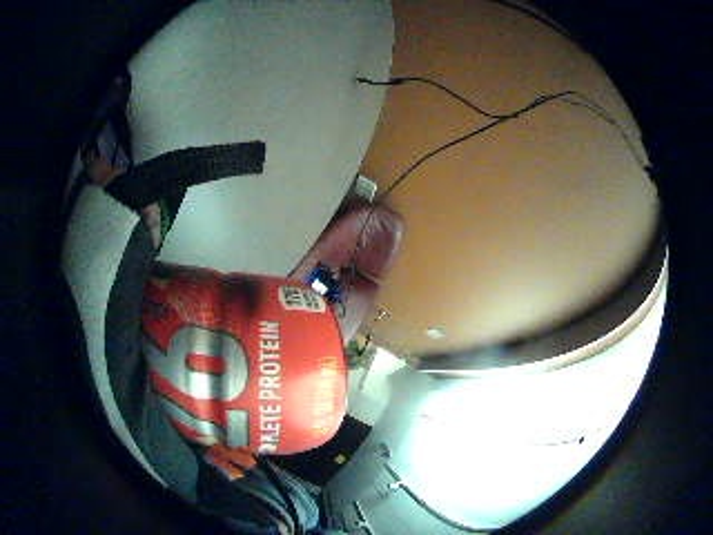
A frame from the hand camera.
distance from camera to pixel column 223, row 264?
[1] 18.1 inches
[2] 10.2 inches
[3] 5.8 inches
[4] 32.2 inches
[2] 10.2 inches
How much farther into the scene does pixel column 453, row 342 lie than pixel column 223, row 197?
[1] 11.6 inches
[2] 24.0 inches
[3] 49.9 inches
[3] 49.9 inches
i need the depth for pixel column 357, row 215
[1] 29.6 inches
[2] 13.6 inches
[1] 29.6 inches
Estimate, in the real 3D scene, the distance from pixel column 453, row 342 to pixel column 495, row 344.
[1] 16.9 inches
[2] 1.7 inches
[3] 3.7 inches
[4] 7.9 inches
[1] 16.9 inches
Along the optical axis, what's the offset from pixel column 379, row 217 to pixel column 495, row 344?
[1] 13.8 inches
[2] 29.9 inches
[1] 13.8 inches
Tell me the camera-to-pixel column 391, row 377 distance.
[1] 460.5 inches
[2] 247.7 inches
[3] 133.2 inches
[3] 133.2 inches
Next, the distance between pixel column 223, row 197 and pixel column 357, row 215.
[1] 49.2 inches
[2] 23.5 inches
[2] 23.5 inches
